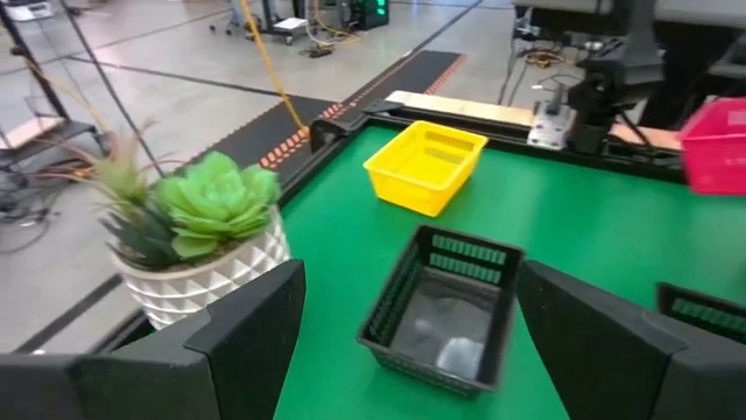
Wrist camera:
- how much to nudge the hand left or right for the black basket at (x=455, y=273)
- 2.9 in right.
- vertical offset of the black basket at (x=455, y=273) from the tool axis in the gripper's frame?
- 5.7 in down.
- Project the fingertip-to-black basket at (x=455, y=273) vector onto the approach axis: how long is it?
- 10.4 in.
